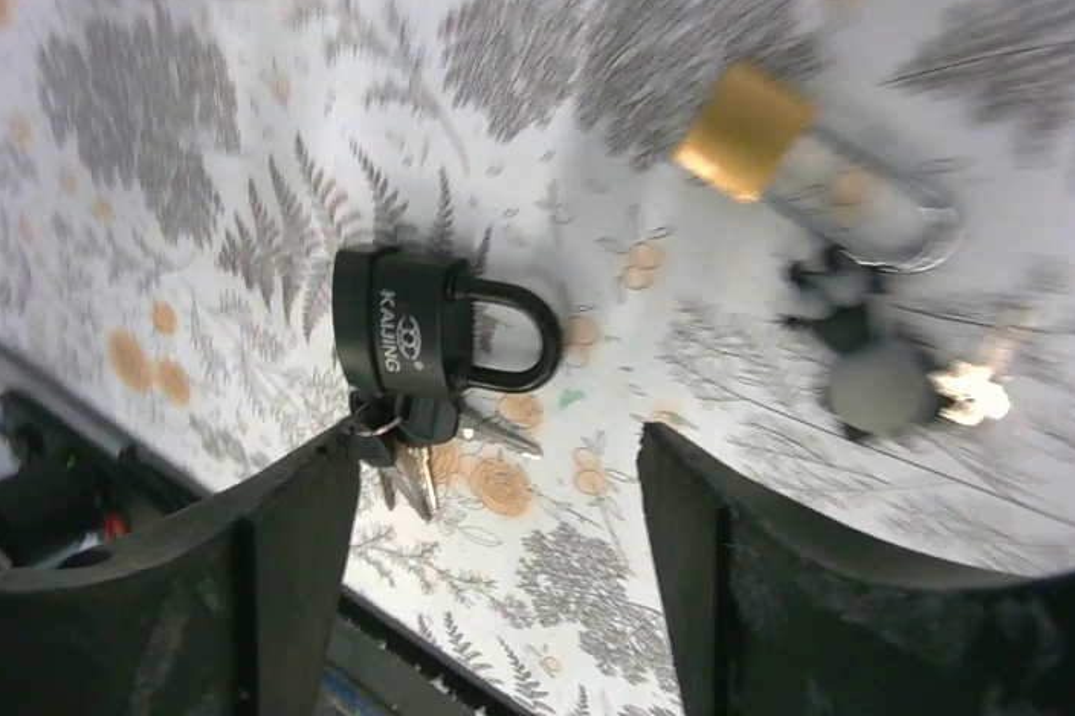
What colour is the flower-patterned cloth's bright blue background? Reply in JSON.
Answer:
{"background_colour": "white", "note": "The patterned surface has a white or pale grey background, not bright blue."}
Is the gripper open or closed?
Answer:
The gripper is open.
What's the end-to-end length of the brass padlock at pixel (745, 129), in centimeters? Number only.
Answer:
7.6
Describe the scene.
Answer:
A black padlock marked KAIJING lies on a pale surface printed with grey plants and orange flowers, with some keys beside it. A gold-coloured padlock with a long silver shackle is at the upper right, near a blurry dark grey object with a shiny metallic part. Two dark gripper fingers reach in from the bottom of the view.
